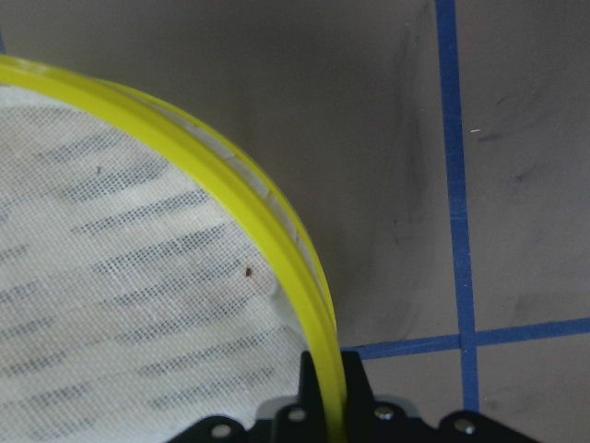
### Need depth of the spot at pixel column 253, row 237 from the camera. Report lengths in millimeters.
About 109 mm from the camera.

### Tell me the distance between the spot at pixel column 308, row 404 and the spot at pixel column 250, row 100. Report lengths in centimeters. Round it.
17 cm or so.

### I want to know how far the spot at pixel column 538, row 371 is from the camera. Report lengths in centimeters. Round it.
That's 26 cm.

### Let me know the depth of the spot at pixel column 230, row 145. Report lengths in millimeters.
Looks like 161 mm.

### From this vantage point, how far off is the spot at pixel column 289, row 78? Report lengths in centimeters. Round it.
Roughly 23 cm.

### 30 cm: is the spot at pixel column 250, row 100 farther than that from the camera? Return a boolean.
false

